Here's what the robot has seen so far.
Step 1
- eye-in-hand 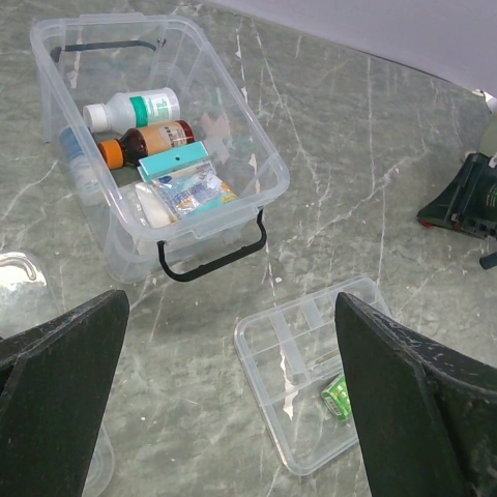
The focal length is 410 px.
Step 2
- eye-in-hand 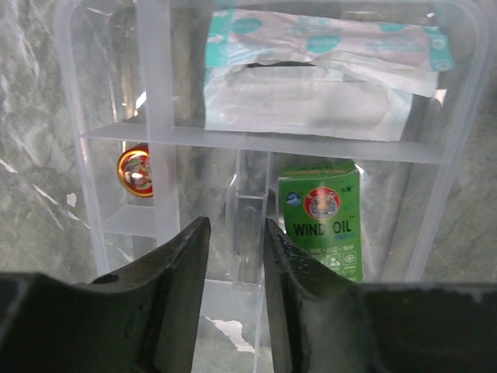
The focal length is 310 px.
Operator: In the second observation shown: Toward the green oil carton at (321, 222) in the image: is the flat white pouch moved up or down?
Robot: down
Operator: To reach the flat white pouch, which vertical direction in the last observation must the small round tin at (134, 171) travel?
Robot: up
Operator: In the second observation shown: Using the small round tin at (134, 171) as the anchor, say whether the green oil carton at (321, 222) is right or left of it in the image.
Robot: right
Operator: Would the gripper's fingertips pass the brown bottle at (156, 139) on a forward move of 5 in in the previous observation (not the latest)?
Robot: no
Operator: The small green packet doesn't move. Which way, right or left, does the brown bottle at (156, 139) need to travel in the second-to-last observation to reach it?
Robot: right
